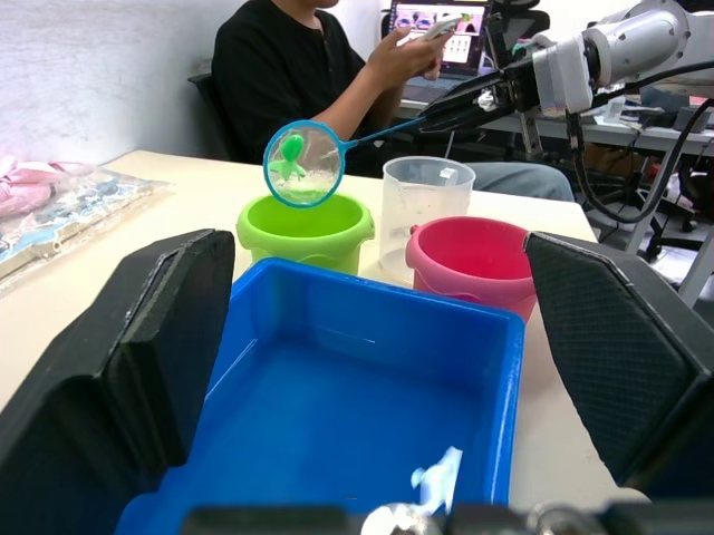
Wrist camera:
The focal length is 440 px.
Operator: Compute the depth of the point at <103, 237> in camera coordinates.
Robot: Approx. 0.510 meters.
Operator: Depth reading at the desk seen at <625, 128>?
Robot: Approx. 1.046 meters.
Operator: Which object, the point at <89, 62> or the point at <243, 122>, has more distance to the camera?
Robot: The point at <243, 122>.
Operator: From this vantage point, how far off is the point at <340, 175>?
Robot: Approx. 0.370 meters.
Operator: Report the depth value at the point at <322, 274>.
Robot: Approx. 0.312 meters.
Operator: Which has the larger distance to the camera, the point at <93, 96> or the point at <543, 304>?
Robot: The point at <93, 96>.
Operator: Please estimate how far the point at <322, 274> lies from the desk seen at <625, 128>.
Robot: Approx. 1.064 meters.
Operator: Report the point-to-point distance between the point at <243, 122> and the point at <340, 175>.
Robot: Approx. 0.671 meters.
